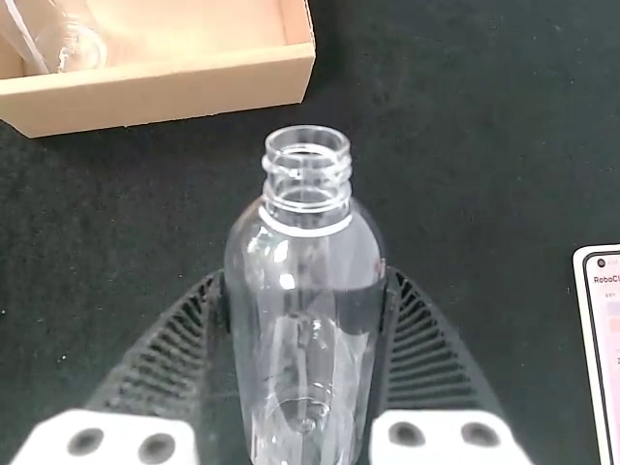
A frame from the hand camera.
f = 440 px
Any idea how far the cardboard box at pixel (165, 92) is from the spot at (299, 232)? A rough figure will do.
The distance is about 0.15 metres.
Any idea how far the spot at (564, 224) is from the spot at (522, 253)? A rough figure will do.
The distance is about 0.03 metres.
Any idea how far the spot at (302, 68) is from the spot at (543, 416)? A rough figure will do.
The distance is about 0.23 metres.
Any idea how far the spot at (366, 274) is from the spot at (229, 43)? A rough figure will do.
The distance is about 0.20 metres.
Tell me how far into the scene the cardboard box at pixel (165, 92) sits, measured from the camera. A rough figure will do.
Close to 0.22 metres.
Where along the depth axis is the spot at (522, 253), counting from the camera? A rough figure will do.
Approximately 0.26 metres.
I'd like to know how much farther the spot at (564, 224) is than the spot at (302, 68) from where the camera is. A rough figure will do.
Looks like 0.04 metres.
